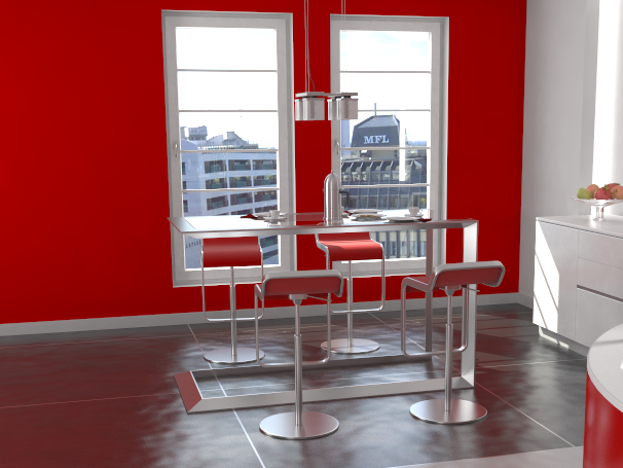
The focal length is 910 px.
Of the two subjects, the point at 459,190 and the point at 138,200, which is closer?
the point at 138,200

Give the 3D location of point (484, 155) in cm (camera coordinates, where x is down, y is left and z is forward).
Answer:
(-66, -146, 770)

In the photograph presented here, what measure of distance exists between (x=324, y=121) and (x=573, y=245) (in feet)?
7.52

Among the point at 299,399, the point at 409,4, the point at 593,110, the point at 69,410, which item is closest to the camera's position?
the point at 299,399

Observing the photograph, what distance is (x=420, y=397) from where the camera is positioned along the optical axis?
519 centimetres

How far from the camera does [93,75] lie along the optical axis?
6886 mm

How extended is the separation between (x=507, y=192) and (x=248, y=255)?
2.82 metres

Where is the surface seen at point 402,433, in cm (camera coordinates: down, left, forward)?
(101, -46, 458)

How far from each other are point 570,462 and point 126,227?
4.07m

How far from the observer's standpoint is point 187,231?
485cm

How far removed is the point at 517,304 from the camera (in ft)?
25.7

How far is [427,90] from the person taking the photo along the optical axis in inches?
301

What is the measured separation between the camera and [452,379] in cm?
540

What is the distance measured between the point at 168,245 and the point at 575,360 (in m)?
3.19

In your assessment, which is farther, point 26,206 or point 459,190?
point 459,190

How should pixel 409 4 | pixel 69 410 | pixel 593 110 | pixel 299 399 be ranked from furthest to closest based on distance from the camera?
pixel 409 4 > pixel 593 110 > pixel 69 410 > pixel 299 399

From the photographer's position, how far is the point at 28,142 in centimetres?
683

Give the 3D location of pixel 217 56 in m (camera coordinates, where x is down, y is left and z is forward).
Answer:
(-1.38, 0.73, 7.21)

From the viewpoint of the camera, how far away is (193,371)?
18.6 feet

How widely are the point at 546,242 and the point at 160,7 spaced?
10.9 ft

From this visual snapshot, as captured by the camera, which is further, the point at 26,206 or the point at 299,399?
the point at 26,206

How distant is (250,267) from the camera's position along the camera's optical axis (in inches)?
293

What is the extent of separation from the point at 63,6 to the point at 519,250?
4170 mm
